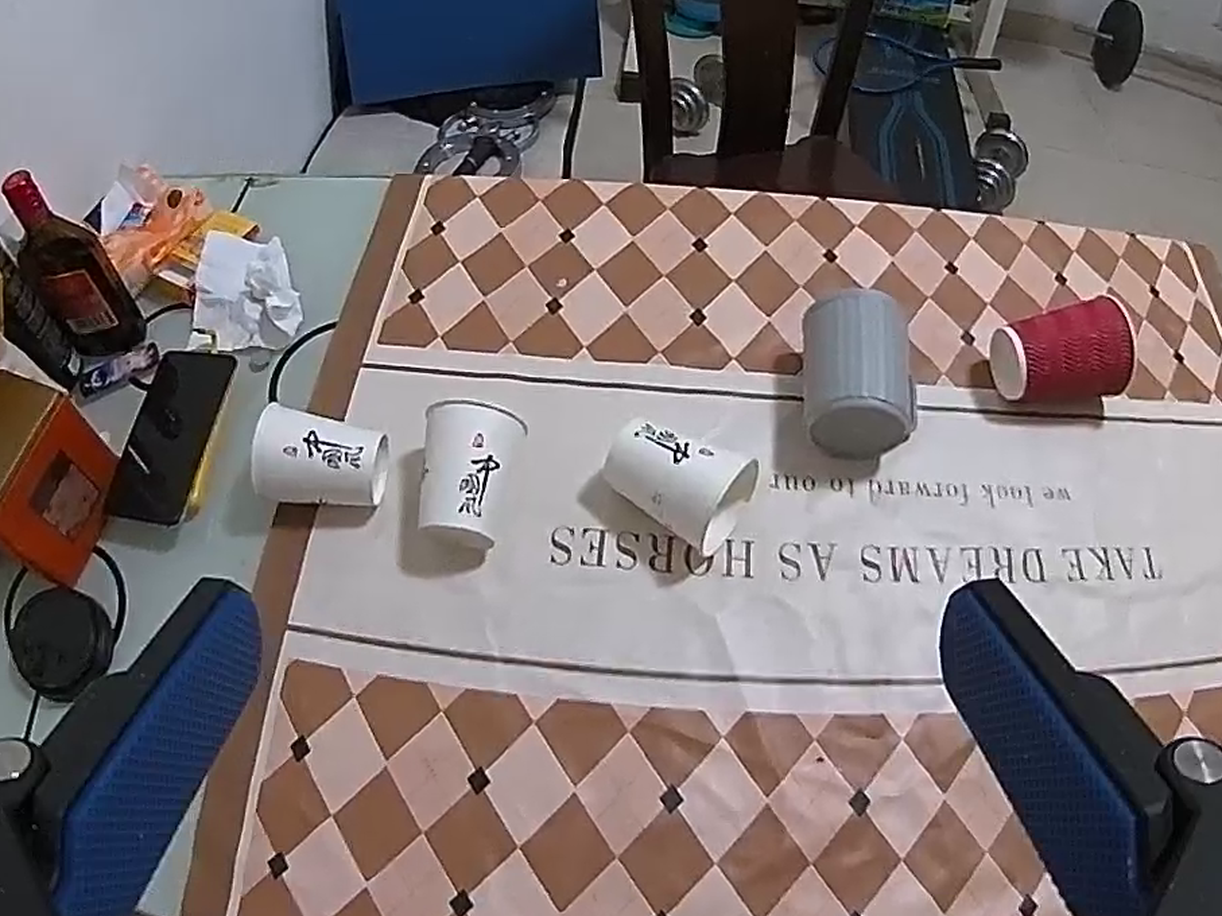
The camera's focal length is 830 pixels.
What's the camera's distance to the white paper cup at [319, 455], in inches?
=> 21.1
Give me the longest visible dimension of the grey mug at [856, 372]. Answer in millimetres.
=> 126
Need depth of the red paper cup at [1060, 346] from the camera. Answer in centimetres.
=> 57.9
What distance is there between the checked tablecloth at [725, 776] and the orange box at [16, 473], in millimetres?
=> 507
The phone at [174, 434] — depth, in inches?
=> 23.1
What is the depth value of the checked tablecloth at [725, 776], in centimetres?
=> 45.9
